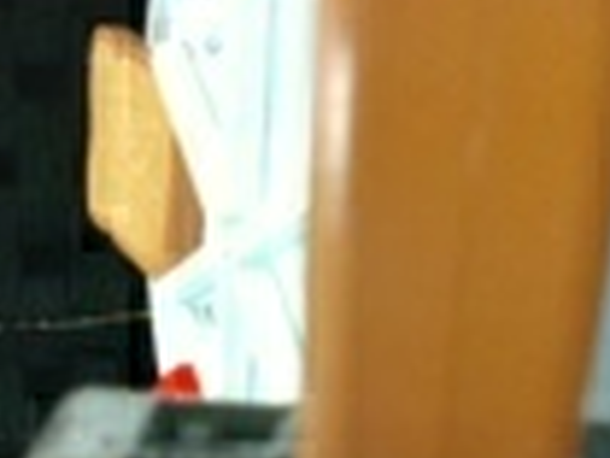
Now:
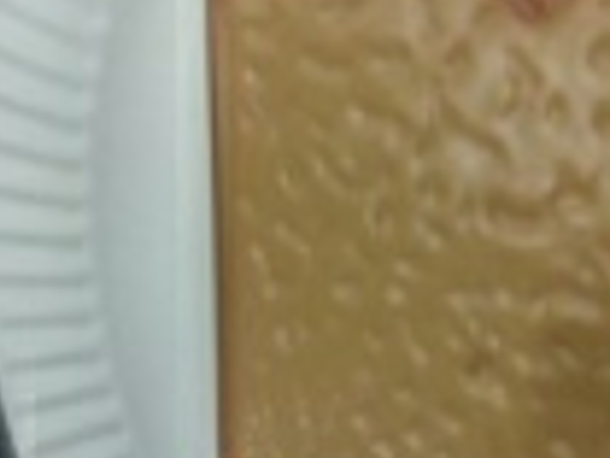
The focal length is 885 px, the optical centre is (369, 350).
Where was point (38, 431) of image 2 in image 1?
out of view
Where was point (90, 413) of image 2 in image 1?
out of view
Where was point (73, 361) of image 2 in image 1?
out of view
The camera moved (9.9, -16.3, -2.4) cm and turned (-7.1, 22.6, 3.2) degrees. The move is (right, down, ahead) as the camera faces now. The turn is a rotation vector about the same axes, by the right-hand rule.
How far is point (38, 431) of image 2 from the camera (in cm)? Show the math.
In image 1: out of view, so can't triangulate
Depth ≈ 18.7 cm
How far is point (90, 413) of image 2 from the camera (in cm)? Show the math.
In image 1: out of view, so can't triangulate
Depth ≈ 18.3 cm
